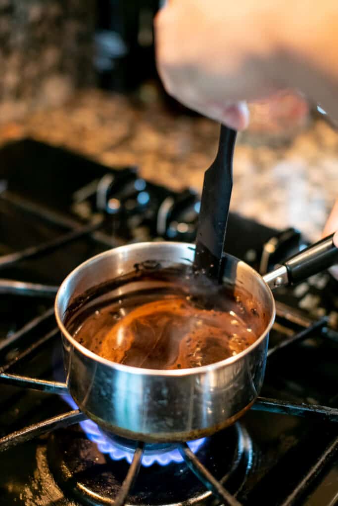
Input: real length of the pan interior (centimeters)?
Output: I'd put the pan interior at 16.5 cm.
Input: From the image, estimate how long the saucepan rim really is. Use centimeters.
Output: I'd guess 14.1 cm.
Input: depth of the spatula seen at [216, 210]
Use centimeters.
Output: It's roughly 63.5 cm from the lens.
